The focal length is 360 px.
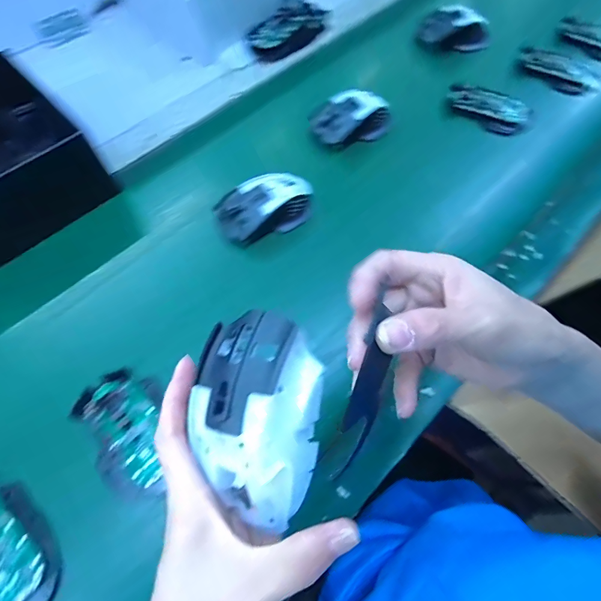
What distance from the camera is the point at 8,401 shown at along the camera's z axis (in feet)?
2.10

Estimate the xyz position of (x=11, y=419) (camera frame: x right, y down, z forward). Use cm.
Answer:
(-51.1, 21.1, 64.4)

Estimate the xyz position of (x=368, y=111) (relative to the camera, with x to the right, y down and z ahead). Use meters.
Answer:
(0.086, -0.238, 0.458)

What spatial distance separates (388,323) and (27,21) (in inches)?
28.40

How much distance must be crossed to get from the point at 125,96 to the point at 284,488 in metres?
0.57

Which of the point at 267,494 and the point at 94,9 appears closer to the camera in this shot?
the point at 267,494

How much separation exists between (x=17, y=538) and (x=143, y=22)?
0.67 metres

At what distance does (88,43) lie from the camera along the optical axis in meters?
0.55

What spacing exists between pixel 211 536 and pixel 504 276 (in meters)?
0.39

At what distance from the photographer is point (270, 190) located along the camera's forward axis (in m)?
0.40

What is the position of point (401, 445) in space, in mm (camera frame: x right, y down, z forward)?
(90, 130, 328)

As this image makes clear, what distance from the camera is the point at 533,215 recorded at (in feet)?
1.50

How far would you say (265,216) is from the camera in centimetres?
39.2

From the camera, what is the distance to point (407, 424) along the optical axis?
0.33m

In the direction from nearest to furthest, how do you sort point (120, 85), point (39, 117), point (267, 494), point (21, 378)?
point (267, 494) < point (39, 117) < point (120, 85) < point (21, 378)

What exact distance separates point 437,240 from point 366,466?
13.97 inches

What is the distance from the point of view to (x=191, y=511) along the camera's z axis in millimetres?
174

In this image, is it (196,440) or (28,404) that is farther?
(28,404)

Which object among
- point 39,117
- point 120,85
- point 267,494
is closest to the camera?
point 267,494

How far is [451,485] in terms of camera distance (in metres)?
0.42

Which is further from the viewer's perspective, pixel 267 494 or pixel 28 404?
pixel 28 404

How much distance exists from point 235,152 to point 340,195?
0.638ft

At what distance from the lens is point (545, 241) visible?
0.42m
